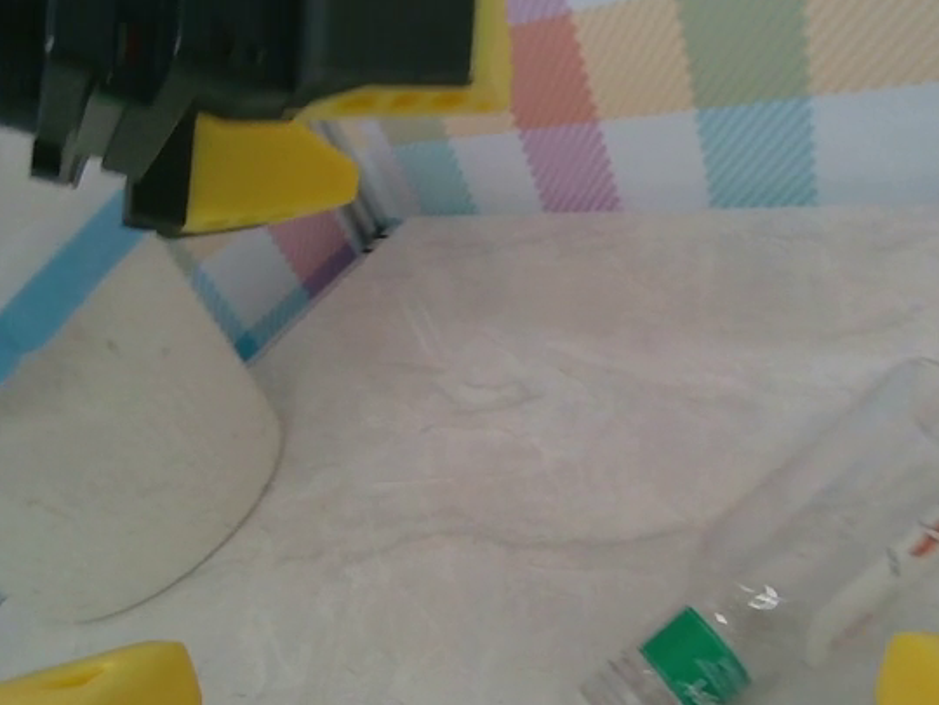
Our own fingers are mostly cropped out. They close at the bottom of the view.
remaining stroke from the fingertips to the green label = 12 centimeters
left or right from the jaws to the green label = Right
